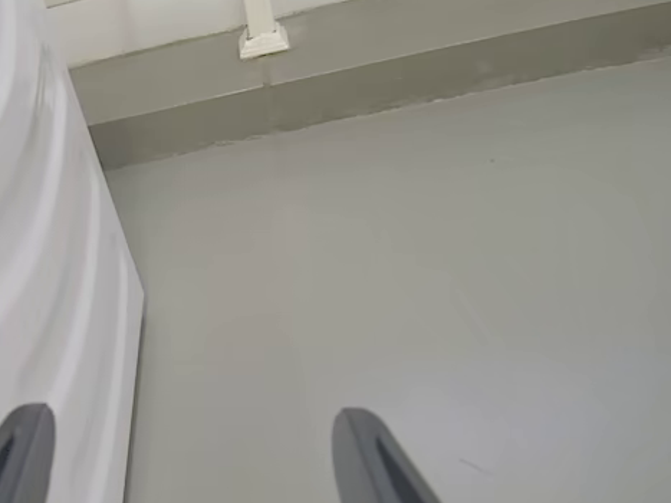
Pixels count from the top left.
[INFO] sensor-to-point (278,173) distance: 36 inches
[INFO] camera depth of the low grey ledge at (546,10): 39 inches
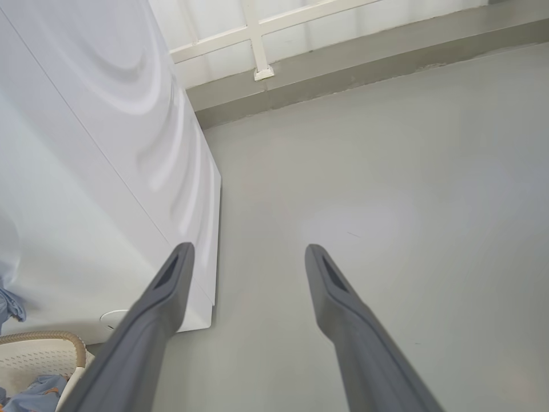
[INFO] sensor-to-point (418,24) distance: 39 inches
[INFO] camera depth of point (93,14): 11 inches
